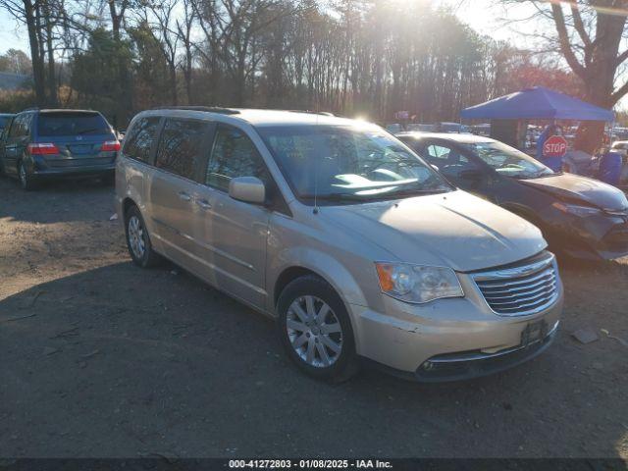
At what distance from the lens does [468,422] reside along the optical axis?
308cm

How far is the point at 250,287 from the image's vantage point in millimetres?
3969

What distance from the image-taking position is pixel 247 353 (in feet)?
12.7

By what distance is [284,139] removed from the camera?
404 centimetres

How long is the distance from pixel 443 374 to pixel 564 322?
2.15 meters

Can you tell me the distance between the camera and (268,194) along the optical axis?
12.2 ft

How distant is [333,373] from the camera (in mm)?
3338

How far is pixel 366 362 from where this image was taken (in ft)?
10.3

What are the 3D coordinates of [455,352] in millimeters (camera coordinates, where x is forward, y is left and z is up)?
(2977, -828, -684)

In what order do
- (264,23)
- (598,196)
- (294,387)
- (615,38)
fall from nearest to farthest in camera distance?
(294,387) → (598,196) → (615,38) → (264,23)

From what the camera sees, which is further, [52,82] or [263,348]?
[52,82]

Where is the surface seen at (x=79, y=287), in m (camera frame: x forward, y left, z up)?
(5.27, 2.42, -0.54)

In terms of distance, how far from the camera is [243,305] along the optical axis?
482cm

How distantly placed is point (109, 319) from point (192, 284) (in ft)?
3.46

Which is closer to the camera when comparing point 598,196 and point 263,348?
point 263,348

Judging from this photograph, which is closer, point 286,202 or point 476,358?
point 476,358

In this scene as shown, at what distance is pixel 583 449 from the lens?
9.41 ft

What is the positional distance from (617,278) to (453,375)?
12.5 ft

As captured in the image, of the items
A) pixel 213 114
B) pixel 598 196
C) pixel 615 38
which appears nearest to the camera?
pixel 213 114

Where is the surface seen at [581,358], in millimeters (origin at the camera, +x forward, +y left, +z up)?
(3914, -2052, -945)

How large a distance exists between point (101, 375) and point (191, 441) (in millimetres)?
1054

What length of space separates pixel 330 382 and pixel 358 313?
2.04 feet

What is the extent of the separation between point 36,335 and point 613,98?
18.0m
